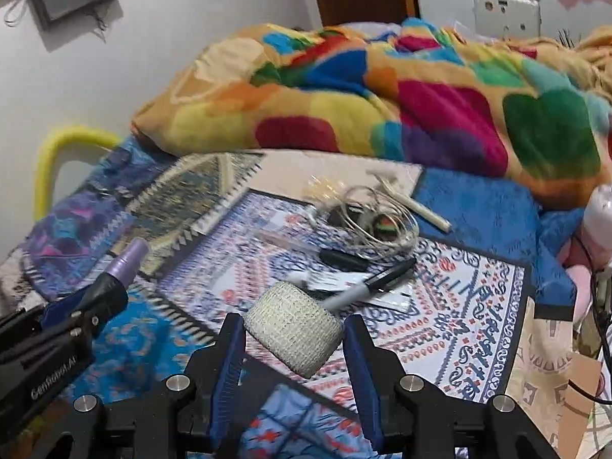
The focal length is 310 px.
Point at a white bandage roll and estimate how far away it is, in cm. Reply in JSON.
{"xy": [286, 319], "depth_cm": 11.2}
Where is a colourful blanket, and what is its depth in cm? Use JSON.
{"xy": [534, 115], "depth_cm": 29.0}
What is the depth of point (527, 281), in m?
0.208
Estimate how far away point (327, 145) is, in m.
0.446
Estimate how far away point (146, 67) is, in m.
1.206
